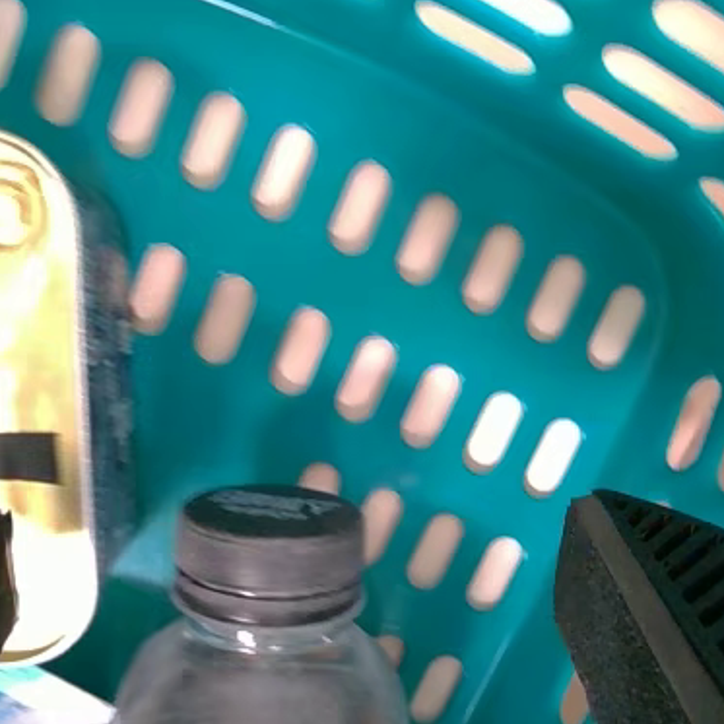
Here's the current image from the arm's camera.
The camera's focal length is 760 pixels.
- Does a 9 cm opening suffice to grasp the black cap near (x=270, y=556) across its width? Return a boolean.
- true
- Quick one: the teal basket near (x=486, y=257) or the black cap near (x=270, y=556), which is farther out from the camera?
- the teal basket
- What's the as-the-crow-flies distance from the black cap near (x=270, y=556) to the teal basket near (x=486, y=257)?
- 9.5 cm
